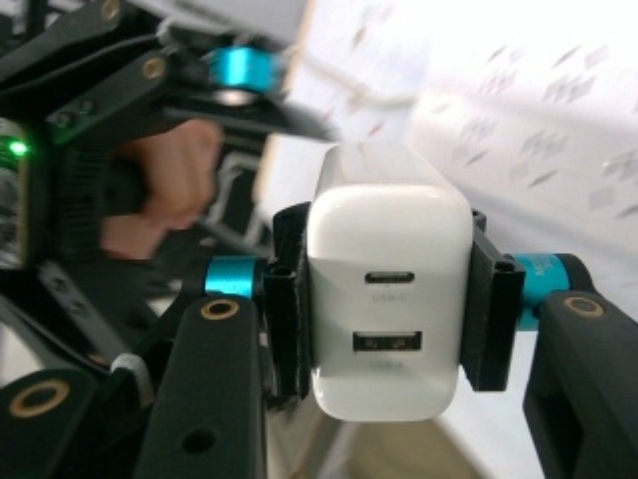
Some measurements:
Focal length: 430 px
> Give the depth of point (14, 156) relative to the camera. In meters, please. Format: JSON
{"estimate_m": 0.135}
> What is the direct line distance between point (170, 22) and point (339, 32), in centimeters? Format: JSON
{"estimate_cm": 35.8}
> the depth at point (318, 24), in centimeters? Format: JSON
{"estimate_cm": 49.9}
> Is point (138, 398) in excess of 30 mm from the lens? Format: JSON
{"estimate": true}
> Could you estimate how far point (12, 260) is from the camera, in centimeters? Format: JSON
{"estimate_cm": 14.3}
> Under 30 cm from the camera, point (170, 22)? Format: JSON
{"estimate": true}
